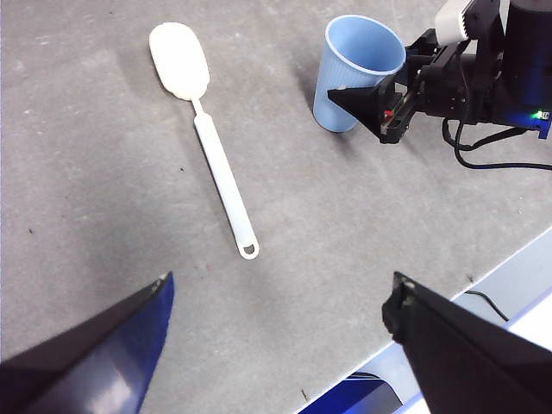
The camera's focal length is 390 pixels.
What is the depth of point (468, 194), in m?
0.478
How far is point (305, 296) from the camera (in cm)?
37.7
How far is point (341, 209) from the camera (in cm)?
43.0
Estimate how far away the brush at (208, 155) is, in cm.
42.4
